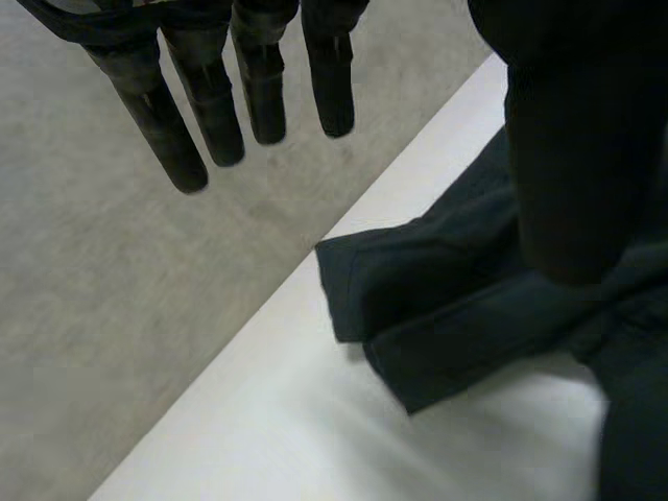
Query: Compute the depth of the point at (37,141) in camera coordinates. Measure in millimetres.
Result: 534mm
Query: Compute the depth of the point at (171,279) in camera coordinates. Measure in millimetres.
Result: 610mm
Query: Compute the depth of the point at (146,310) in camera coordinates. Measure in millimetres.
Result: 595mm
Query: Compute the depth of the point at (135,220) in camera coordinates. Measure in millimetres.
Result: 587mm
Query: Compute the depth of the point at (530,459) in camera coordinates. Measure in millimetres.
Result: 257mm
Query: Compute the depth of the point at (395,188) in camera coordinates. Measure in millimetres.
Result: 650mm
